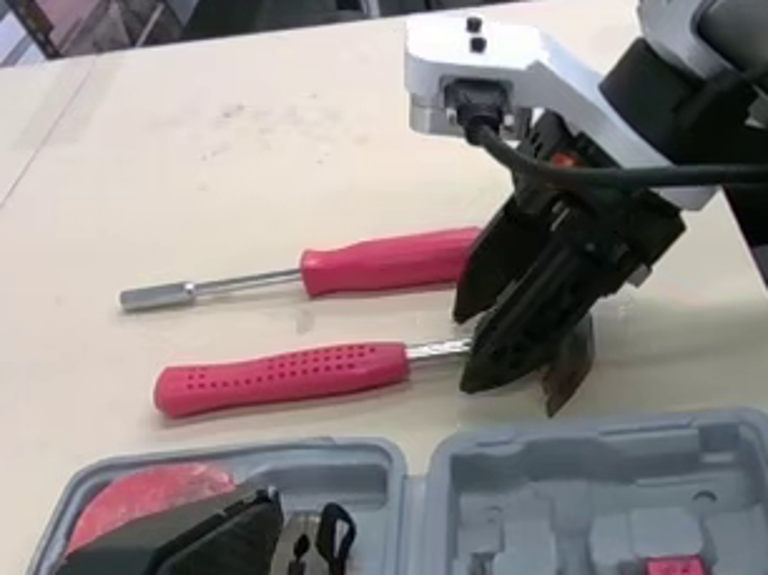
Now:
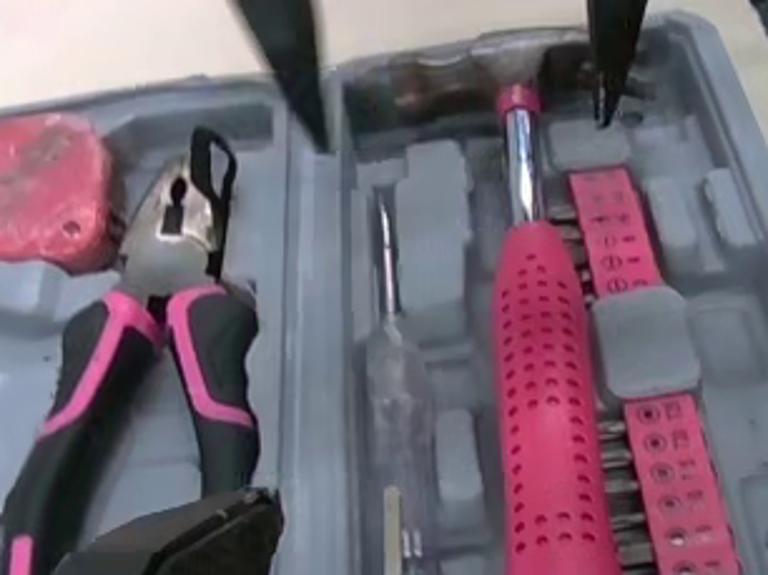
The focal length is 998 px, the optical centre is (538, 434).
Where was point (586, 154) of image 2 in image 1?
[663, 542]
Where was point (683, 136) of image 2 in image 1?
[751, 526]
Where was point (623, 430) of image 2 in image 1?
out of view
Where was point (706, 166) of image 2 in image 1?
out of view
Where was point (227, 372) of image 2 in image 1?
out of view
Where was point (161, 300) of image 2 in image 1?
out of view
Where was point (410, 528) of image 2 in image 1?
out of view
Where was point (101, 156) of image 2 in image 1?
hidden
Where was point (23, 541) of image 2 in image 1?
out of view
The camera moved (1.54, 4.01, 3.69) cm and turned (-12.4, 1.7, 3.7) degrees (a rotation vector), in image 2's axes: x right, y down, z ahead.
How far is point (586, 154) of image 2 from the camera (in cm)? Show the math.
Match in image 1: (663, 542)
Lens distortion: small
With the camera's turn undone = (663, 542) rotated by (12.4, -1.7, -3.7) degrees = (633, 318)
Shift in y = 318 − 154 = 164 px
Pixels from centre = 318 − 434 = -116 px
Depth = (focal length × move down − pixels from centre × move ahead) ÷ shift = (998 × 4.01 − (-116) × 3.69) ÷ 164 = (4001.98 − (-428.04)) ÷ 164 = 4430.02 ÷ 164 = 27.0 cm
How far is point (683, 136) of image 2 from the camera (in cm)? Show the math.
Match in image 1: (751, 526)
Lens distortion: small
With the camera's turn undone = (751, 526) rotated by (12.4, -1.7, -3.7) degrees = (720, 296)
Shift in y = 296 − 136 = 160 px
Pixels from centre = 296 − 434 = -138 px
Depth = (focal length × move down − pixels from centre × move ahead) ÷ shift = (998 × 4.01 − (-138) × 3.69) ÷ 160 = (4001.98 − (-509.22)) ÷ 160 = 4511.2 ÷ 160 = 28.2 cm
